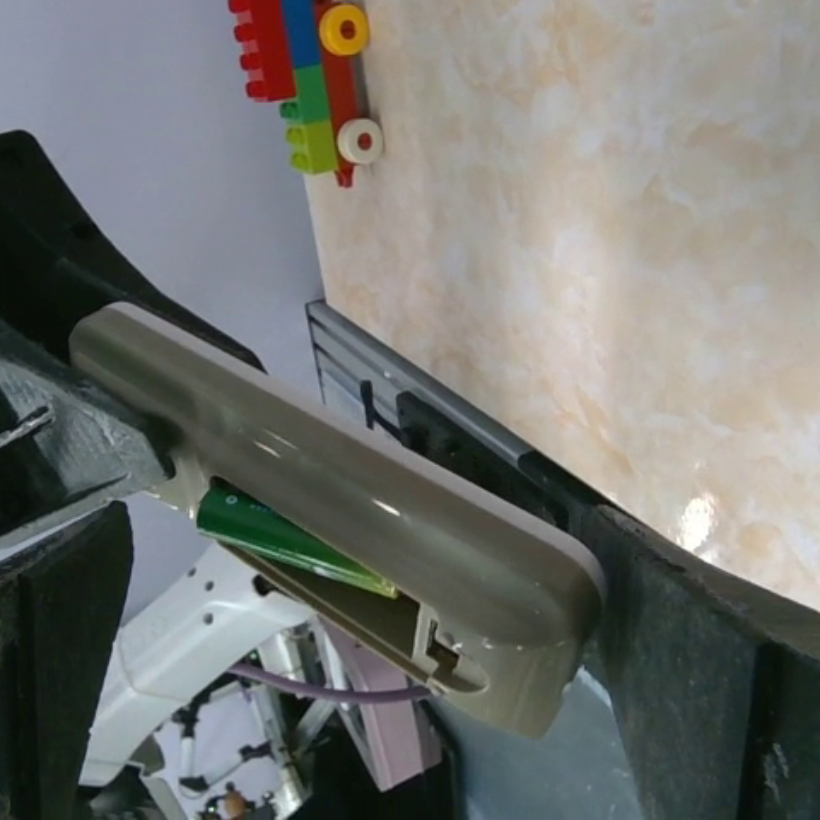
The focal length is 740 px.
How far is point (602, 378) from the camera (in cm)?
34.6
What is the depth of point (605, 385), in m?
0.34
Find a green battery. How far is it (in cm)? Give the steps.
Position in the image: (240, 521)
Edges: (202, 502), (356, 587)
Span in pixels = sqrt((356 - 202)**2 + (587 - 502)**2) = 176 px
Real span ~ 3.5 cm
Distance = focal length * real span / span in pixels = 740 * 3.5 / 176 = 14.7 cm
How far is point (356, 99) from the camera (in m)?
0.47
